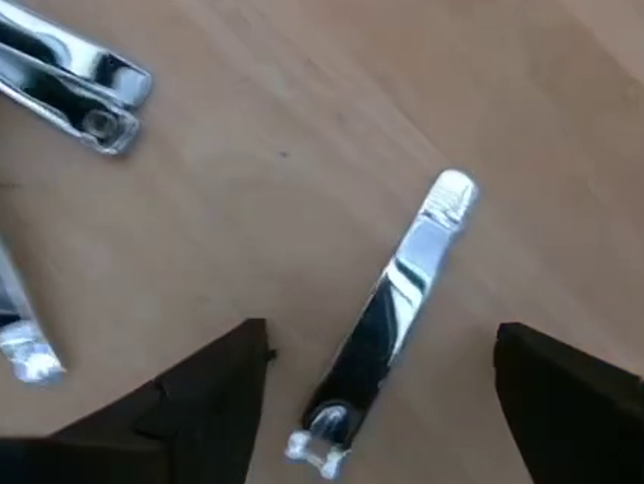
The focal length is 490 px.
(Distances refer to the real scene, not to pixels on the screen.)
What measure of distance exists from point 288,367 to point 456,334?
0.039 metres

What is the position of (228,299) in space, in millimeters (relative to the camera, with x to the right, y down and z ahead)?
(-21, 13, 112)

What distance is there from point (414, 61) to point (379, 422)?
0.085 metres

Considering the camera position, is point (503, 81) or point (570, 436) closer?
point (570, 436)

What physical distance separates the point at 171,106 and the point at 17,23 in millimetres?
40

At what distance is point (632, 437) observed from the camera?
0.062 metres

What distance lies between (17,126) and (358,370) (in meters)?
0.099

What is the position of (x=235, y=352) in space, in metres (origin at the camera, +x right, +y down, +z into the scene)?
(-0.015, 0.019, 0.086)

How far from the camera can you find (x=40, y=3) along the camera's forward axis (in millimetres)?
121

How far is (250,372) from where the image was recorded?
0.089 meters

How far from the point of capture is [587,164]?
0.116 m

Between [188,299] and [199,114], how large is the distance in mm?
44

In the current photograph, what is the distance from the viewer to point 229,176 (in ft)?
0.380

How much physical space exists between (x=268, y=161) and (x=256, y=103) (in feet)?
0.047

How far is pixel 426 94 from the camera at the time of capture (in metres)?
0.118

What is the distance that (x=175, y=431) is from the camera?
0.195ft

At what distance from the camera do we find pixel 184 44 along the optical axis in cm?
12.0

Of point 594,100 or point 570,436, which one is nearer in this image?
point 570,436

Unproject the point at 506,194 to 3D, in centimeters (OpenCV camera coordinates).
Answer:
(4.4, -1.1, 11.5)

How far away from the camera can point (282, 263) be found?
0.113 metres

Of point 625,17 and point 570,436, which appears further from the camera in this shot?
point 625,17
